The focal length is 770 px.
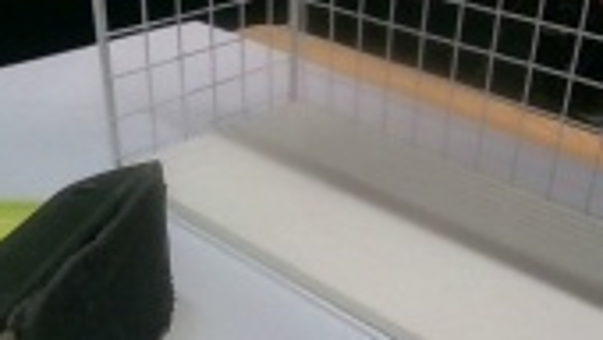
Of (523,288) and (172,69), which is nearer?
(523,288)

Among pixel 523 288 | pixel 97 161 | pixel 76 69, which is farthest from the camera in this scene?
pixel 76 69

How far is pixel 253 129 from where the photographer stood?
53.8 cm

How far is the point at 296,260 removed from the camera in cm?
39.9

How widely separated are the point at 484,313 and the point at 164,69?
387mm

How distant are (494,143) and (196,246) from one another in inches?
8.78

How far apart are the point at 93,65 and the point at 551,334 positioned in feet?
1.529

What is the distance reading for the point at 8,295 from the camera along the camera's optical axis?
70 mm

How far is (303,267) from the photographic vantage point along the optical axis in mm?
393

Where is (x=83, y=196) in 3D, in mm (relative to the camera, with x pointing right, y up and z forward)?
(-24, -3, 91)

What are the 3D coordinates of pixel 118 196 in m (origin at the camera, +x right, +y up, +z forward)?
(-0.020, -0.003, 0.090)

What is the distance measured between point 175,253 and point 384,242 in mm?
114

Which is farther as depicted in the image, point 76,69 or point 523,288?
point 76,69

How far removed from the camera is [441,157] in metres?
0.502

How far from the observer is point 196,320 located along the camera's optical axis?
379 millimetres

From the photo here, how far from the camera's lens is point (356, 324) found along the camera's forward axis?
1.215ft

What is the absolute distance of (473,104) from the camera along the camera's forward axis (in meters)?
0.592

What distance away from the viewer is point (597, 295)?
370mm

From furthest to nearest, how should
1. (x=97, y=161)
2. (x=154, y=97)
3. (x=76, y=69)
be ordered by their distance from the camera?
(x=76, y=69) → (x=154, y=97) → (x=97, y=161)

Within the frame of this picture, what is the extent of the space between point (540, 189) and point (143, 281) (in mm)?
415

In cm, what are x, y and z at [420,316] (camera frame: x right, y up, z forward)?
(5.6, -6.9, 35.8)

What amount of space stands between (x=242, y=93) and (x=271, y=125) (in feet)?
0.188
